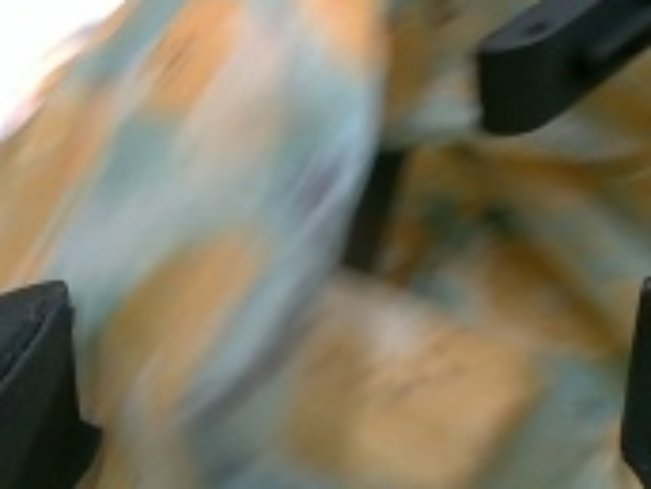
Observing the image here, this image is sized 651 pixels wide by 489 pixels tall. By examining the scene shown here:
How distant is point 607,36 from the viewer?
15.0 centimetres

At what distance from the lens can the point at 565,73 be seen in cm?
14.7

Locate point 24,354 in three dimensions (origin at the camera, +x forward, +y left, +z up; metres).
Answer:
(0.080, 0.030, -0.011)

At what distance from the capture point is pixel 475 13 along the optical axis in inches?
7.17

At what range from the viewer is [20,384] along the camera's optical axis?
0.08 m

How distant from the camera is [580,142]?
20.4 cm

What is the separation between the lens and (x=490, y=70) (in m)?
0.14

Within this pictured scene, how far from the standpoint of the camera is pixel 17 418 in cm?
7.6

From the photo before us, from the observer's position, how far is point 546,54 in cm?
14.0

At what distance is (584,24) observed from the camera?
143mm

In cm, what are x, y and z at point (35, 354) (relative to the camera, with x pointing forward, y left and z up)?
(8.2, 3.0, -1.1)
